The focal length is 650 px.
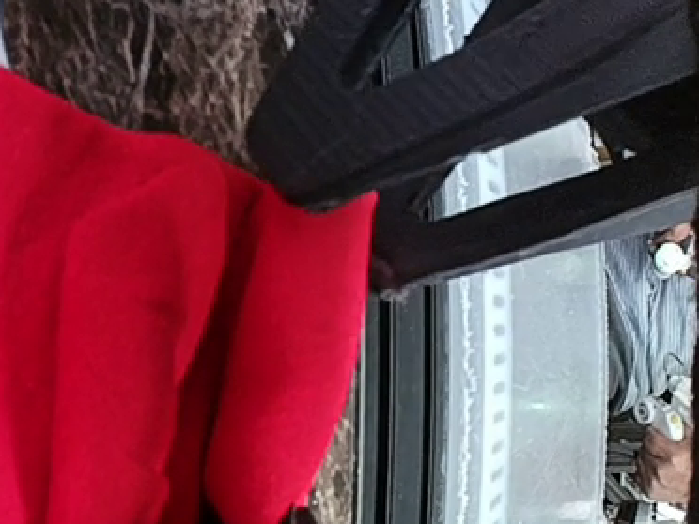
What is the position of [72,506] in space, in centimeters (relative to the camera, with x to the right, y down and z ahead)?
(-3.2, 3.0, 6.8)

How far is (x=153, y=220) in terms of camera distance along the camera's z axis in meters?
0.079

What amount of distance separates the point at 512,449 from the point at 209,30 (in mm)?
211

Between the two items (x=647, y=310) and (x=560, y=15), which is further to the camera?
(x=647, y=310)

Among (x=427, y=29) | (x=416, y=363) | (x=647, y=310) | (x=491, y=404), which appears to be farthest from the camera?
(x=647, y=310)

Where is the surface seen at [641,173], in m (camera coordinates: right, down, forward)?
(0.051, -0.014, 0.103)

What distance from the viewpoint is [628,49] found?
0.066 metres

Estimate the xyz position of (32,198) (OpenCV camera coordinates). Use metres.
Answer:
(-0.036, -0.007, 0.068)

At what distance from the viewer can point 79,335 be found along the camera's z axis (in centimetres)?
7.1

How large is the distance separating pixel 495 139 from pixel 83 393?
2.27 inches

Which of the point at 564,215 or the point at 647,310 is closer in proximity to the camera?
the point at 564,215

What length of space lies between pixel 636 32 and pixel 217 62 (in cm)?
7.1

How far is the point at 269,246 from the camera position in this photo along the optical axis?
0.094m

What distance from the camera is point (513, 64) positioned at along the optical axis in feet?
0.236

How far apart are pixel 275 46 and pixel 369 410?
8.6 centimetres

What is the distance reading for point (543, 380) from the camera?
0.313m

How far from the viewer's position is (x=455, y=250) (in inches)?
4.34

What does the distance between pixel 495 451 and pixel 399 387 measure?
8.6cm

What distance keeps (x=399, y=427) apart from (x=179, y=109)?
104 millimetres

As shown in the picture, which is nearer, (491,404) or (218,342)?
(218,342)

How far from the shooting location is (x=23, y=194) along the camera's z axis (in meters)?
0.067

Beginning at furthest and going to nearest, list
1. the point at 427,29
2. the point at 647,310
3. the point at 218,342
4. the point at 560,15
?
1. the point at 647,310
2. the point at 427,29
3. the point at 218,342
4. the point at 560,15

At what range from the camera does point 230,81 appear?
0.111 m
